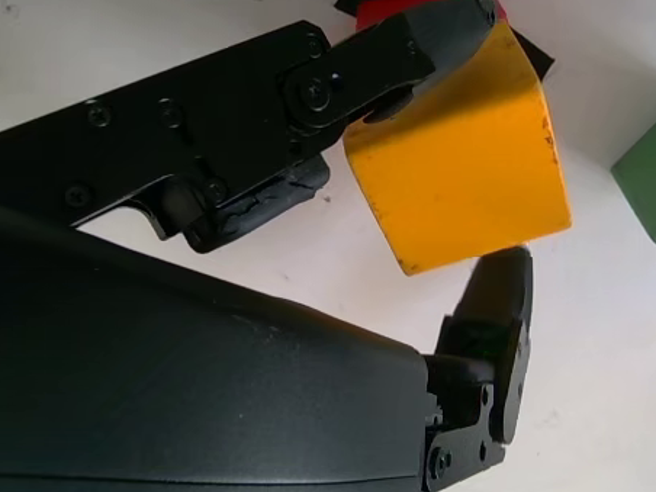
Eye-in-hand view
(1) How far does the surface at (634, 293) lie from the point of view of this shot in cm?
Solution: ~28.9 centimetres
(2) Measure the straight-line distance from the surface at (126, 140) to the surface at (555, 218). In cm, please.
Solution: ~10.6 centimetres
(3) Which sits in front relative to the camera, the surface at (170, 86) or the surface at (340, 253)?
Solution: The surface at (170, 86)
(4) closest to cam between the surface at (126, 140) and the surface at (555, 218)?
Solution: The surface at (126, 140)
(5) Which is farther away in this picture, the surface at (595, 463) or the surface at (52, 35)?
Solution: The surface at (595, 463)
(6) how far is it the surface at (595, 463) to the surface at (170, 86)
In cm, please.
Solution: ~40.9 centimetres
